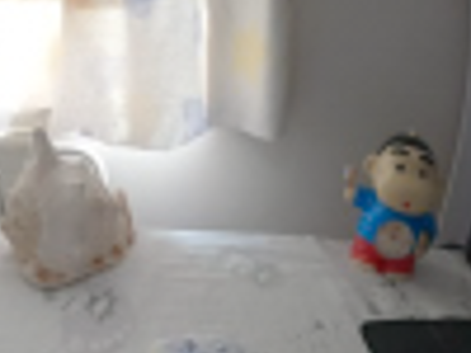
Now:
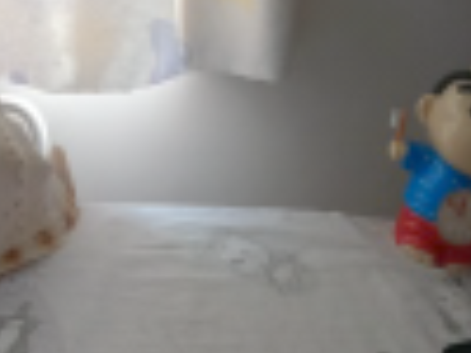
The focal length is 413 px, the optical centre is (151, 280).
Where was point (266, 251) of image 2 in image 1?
[254, 262]
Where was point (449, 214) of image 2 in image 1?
[384, 238]
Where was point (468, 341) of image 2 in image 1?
[383, 320]
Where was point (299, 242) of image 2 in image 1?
[277, 257]
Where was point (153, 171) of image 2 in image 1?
[183, 202]
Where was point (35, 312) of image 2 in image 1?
[115, 293]
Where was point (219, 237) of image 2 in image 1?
[225, 253]
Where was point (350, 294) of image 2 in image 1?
[305, 289]
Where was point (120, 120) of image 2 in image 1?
[159, 163]
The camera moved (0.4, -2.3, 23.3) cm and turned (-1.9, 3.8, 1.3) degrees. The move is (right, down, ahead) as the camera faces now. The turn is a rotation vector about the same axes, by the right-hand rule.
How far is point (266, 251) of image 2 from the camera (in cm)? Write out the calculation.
Same point in image 1: (254, 262)
Lens distortion: small
Without the rotation = (254, 262) rotated by (1.9, -3.8, -1.3) degrees = (225, 247)
Disparity in x = 225 - 266 = -41 px
Pixels from centre = 225 - 151 = 74 px
Depth = (focal length × move right - pixels from centre × move ahead) / disparity = (413 × 0.4 - 74 × 23.3) / (-41) = (165.2 - 1724.2) / (-41) = -1559 / (-41) = 38.0 cm
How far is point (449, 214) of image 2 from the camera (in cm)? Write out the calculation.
Same point in image 1: (384, 238)
Lens distortion: too large to triangulate
Depth ≈ 34.7 cm
